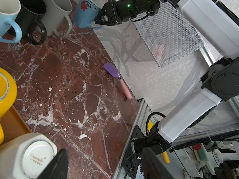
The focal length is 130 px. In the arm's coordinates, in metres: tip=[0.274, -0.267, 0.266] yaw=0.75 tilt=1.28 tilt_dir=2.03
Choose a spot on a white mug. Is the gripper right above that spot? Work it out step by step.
White mug: pixel (18, 162)
Spot straight below the gripper: (26, 177)
Error right in the picture ~ -0.015 m
Error up in the picture ~ 0.014 m
Picture right, in the arm's axes = (cos(yaw), sin(yaw)) = (cos(0.75), sin(0.75)) = (0.732, 0.682)
Picture up, in the arm's axes = (-sin(yaw), cos(yaw)) = (-0.682, 0.732)
Move = error right * picture right + error up * picture up = -0.015 * (0.732, 0.682) + 0.014 * (-0.682, 0.732) = (-0.021, 0.000) m
Goal = tip + move = (0.274, -0.267) + (-0.021, 0.000) = (0.253, -0.267) m
Length of the move = sqrt((-0.021)**2 + 0.000**2) = 0.021 m
Lined up (within 0.02 m)? 0.021 >= 0.02, so no
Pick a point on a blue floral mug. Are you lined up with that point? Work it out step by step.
Blue floral mug: pixel (86, 9)
Spot straight below the gripper: (26, 177)
Error right in the picture ~ 0.028 m
Error up in the picture ~ 0.433 m
Picture right, in the arm's axes = (cos(yaw), sin(yaw)) = (cos(0.75), sin(0.75)) = (0.732, 0.682)
Picture up, in the arm's axes = (-sin(yaw), cos(yaw)) = (-0.682, 0.732)
Move = error right * picture right + error up * picture up = 0.028 * (0.732, 0.682) + 0.433 * (-0.682, 0.732) = (-0.275, 0.336) m
Goal = tip + move = (0.274, -0.267) + (-0.275, 0.336) = (-0.001, 0.069) m
Length of the move = sqrt((-0.275)**2 + 0.336**2) = 0.434 m
Lined up (within 0.02 m)? 0.434 >= 0.02, so no
